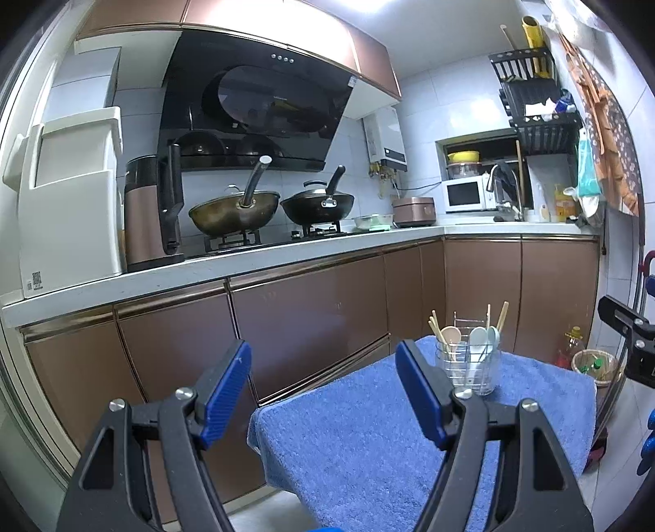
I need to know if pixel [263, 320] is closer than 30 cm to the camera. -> No.
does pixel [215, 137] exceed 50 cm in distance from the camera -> Yes.
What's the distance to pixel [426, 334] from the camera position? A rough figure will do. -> About 119 cm.
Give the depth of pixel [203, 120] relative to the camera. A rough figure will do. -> About 76 cm.
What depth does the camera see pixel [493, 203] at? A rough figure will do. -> About 138 cm.
